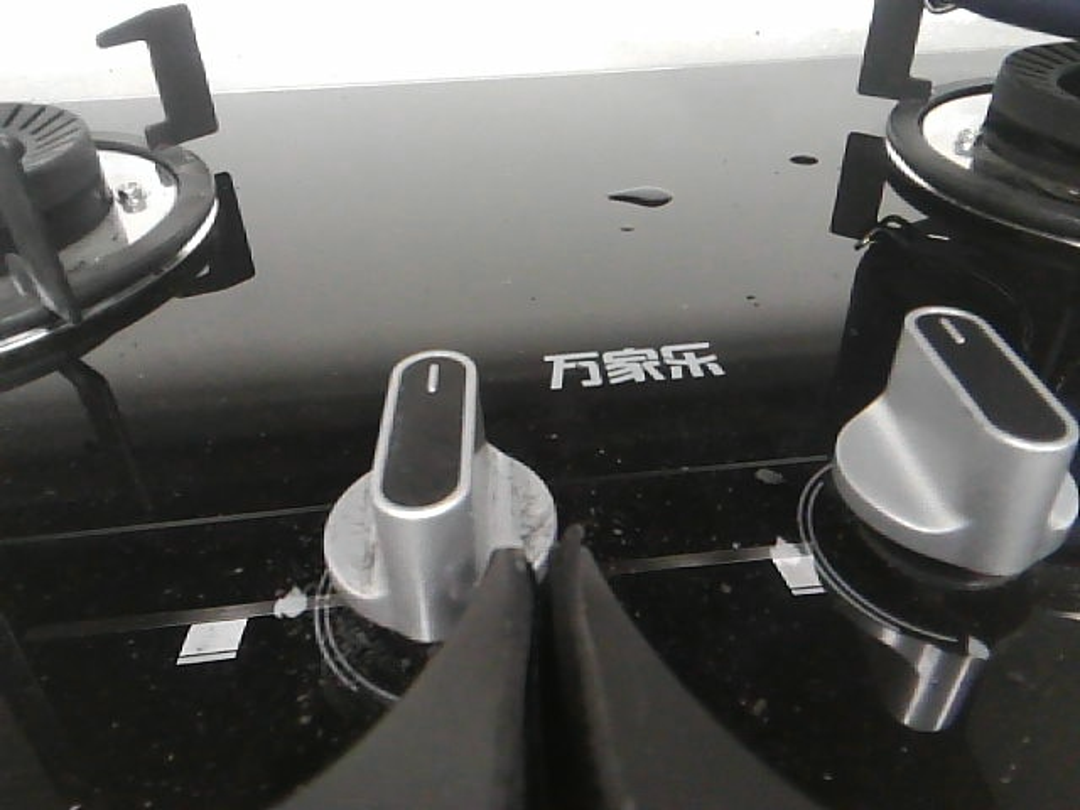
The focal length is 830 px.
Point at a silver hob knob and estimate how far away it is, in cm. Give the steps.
Location: (954, 459)
Endpoints: (914, 551), (1023, 363)
Apparent size = √((1023 − 914)² + (551 − 363)²) = 217 px
Real size ≈ 4.0 cm
Distance from the camera = focal length × real size ÷ apparent size = 830 × 4.0 ÷ 217 = 15.3 cm
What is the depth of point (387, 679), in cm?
15.0
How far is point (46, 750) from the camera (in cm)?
14.1
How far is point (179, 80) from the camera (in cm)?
33.2
